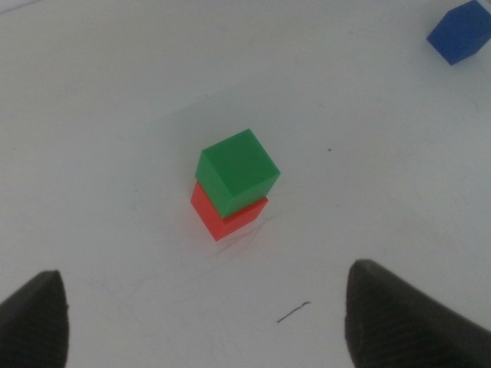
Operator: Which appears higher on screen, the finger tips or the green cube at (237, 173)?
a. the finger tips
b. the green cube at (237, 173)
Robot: b
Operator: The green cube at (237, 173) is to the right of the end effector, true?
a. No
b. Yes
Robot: b
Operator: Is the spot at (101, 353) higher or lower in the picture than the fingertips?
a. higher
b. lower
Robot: b
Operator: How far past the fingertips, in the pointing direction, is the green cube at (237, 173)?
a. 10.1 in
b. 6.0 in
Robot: a
